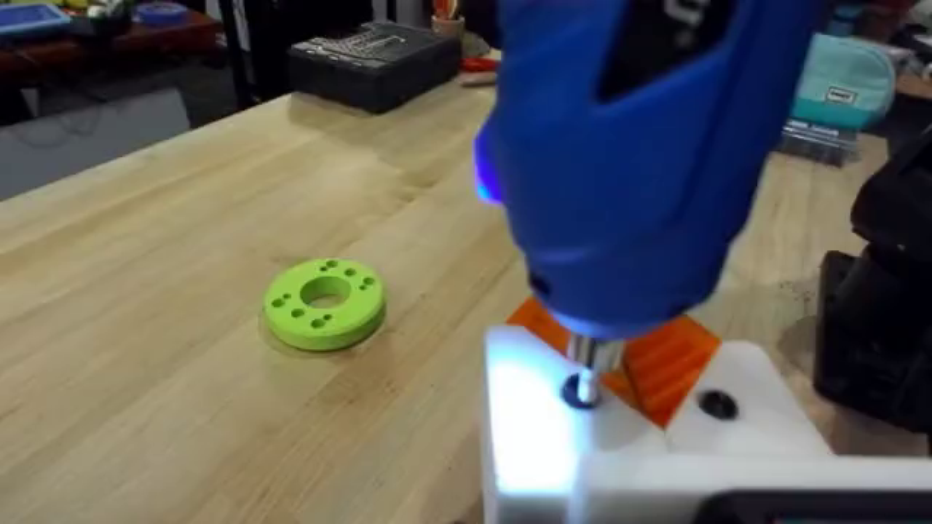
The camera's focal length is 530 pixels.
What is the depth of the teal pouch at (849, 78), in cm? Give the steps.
True span ≈ 10.9 cm
Edge pixels: (837, 127), (859, 41)
Span in pixels = √((859 − 837)² + (127 − 41)²) = 89 px
Depth = focal length × true span ÷ span in pixels = 530 × 10.9 ÷ 89 = 64.9 cm
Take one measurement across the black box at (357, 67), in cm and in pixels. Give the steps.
True span ≈ 25.8 cm
Edge pixels: (290, 67), (457, 67)
Span in pixels = 457 − 290 = 167 px
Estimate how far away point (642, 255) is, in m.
0.114
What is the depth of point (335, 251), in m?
0.479
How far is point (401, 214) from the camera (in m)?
0.534
